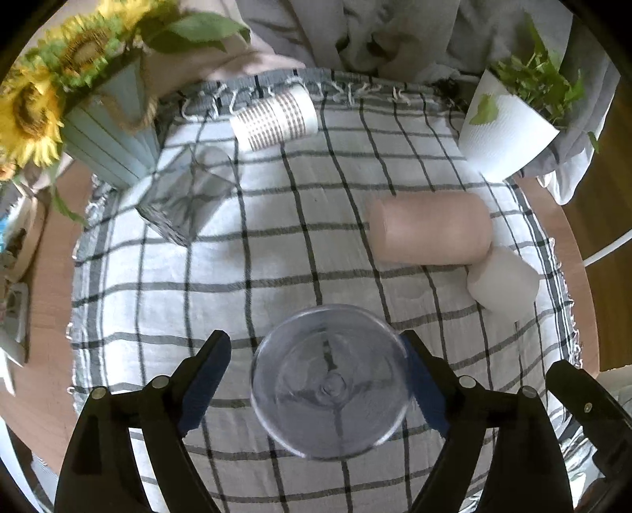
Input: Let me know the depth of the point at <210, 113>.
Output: 298 millimetres.
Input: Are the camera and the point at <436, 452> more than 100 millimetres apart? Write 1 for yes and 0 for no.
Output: 1
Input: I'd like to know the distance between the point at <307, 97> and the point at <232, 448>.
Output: 369 millimetres.
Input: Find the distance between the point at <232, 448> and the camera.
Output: 163 millimetres.
